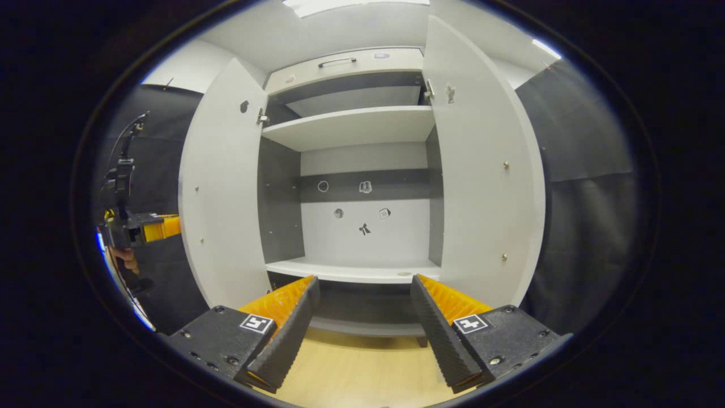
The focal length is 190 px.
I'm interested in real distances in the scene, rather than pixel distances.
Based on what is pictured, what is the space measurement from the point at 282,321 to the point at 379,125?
51.9cm

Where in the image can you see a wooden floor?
(363, 368)

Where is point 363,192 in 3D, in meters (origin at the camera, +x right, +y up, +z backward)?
(0.001, 0.069, -0.682)

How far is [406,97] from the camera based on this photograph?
49.9cm

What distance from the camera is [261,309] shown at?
0.276 feet

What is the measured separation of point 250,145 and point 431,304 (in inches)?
20.59

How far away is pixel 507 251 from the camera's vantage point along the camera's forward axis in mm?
127

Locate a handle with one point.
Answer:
(340, 62)

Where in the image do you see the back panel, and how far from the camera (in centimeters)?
(363, 226), 69.6 centimeters

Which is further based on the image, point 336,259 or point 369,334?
point 336,259

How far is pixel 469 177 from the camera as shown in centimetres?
22.3

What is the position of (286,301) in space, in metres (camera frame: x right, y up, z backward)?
(-0.053, -0.072, -0.101)

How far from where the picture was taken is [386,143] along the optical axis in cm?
64.3

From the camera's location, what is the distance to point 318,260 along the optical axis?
63.6 cm

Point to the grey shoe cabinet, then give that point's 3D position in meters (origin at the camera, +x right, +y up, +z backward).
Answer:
(351, 127), at (-0.035, 0.260, -0.469)

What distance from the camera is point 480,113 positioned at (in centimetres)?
14.9

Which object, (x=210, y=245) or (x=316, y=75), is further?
(x=316, y=75)

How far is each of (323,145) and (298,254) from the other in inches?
19.35

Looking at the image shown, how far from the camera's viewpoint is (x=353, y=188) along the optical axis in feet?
2.255

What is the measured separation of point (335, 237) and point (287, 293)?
2.003 ft

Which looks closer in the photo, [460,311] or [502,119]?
[460,311]
